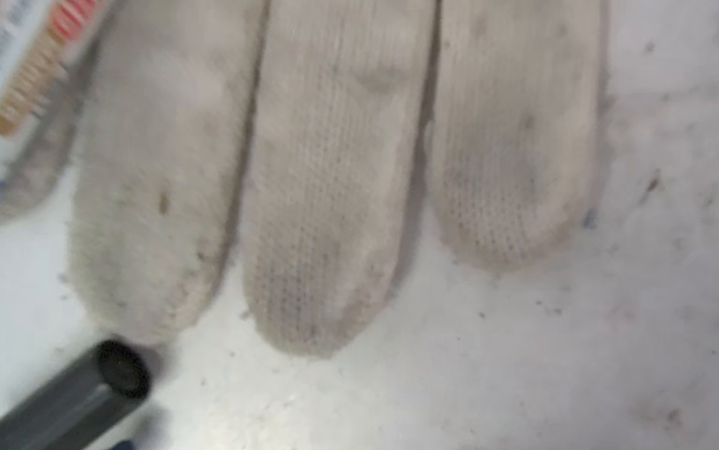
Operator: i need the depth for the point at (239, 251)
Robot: 10.9 centimeters.
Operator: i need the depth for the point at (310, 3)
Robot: 10.0 centimeters.
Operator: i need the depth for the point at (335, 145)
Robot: 10.1 centimeters.
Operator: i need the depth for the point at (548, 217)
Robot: 9.3 centimeters.
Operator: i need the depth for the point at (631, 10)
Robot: 9.5 centimeters.
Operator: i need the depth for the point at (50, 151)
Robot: 11.6 centimeters.
